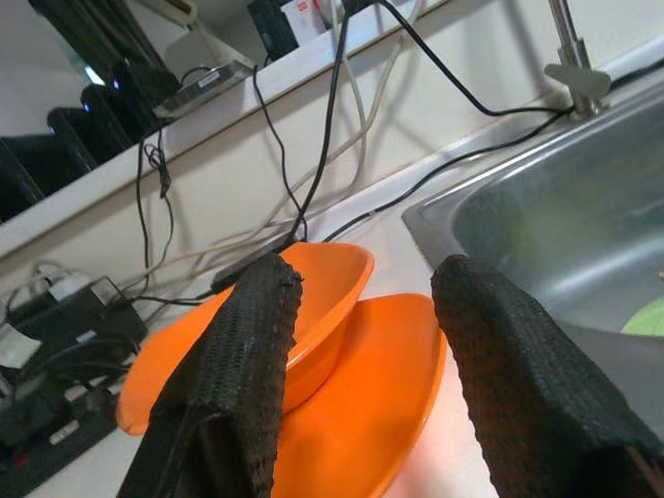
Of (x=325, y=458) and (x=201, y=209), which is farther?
(x=201, y=209)

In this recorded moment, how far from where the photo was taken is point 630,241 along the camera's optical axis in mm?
511

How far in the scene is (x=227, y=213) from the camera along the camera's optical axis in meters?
0.624

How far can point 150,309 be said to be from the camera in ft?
2.107

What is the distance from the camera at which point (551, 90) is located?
22.29 inches

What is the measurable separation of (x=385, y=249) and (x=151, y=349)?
0.834 feet

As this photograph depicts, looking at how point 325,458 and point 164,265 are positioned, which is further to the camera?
point 164,265

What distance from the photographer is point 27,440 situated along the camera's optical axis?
391mm

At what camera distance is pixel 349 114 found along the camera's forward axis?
1.879 ft

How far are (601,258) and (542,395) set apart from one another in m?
0.544

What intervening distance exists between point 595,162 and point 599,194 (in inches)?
1.55

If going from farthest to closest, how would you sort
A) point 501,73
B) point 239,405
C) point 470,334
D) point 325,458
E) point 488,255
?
1. point 501,73
2. point 488,255
3. point 325,458
4. point 470,334
5. point 239,405

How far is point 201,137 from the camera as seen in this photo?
564mm

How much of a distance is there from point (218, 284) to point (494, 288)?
0.529 metres

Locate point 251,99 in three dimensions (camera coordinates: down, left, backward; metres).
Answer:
(-0.194, 0.109, -0.541)

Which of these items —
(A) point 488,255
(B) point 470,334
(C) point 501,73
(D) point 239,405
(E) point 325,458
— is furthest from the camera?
(C) point 501,73

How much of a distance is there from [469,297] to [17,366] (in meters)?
0.634

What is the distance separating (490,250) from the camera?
1.561 feet

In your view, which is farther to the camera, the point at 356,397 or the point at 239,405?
the point at 356,397

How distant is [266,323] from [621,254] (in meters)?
0.567

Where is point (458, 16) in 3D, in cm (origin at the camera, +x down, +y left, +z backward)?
(-29.9, -15.8, -53.5)

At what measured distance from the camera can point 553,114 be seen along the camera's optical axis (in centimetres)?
55.4

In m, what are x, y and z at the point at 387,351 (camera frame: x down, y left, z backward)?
(0.066, -0.033, -0.268)
